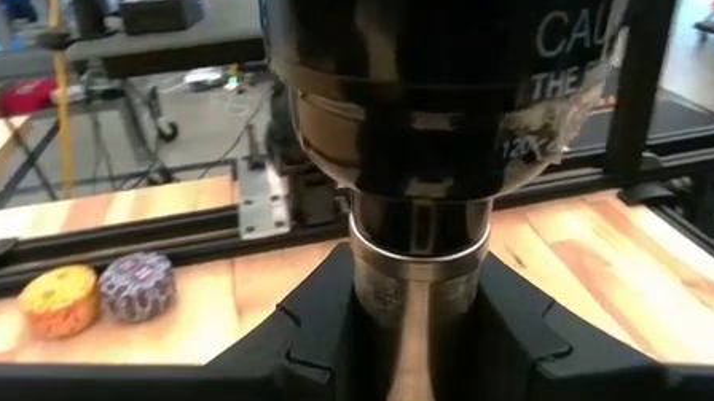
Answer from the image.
Need to know if the spot at pixel (668, 129) is further from the camera than the spot at pixel (560, 236). Yes
In this picture, how far from the camera is the spot at pixel (657, 45)? Round it. ~41 cm
From where this photo was taken, how far away is the spot at pixel (697, 179)? Round it. ~47 cm
At what distance from the camera does the spot at pixel (647, 284) appear? Round it. ~38 cm
How far back from the lens is the spot at pixel (558, 233)? Round it. ~43 cm
Are the camera and the spot at pixel (657, 250) separated by more than 20 cm? Yes
Not the pixel distance, the real one: how far is the spot at pixel (560, 236) from the spot at pixel (697, 179)? Round it. ~16 cm
